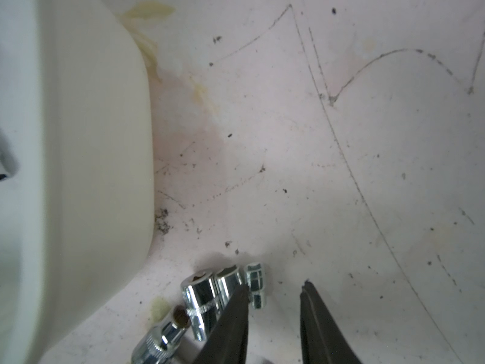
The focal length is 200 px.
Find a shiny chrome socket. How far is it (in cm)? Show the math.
Position in the image: (201, 293)
Endpoints: (186, 310), (220, 300)
Size in pixels = √((220 - 186)² + (310 - 300)²) = 35 px
Physical size ≈ 1.6 cm
Distance from the camera = focal length · physical size / size in pixels = 200 · 1.6 / 35 = 9.1 cm
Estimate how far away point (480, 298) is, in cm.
10.6
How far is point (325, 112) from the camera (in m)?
0.111
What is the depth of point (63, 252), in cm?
5.2
